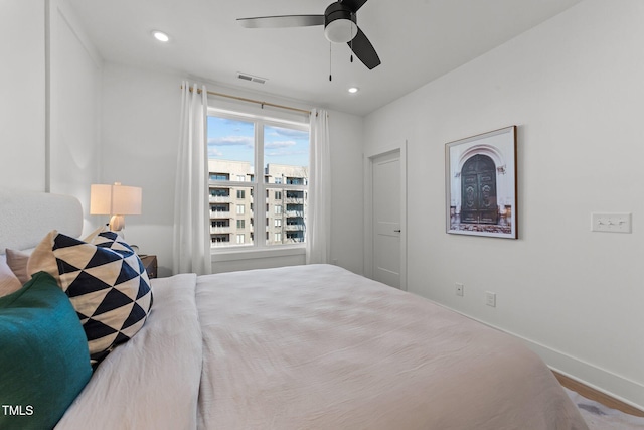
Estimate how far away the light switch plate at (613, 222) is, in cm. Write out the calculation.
Endpoints: (590, 223), (631, 223)
True size ≈ 26.7 cm
Size in pixels = 631 - 590 = 41 px
Focal length ≈ 270 px
Depth = focal length · true size / size in pixels = 270 · 26.7 / 41 = 175.8 cm
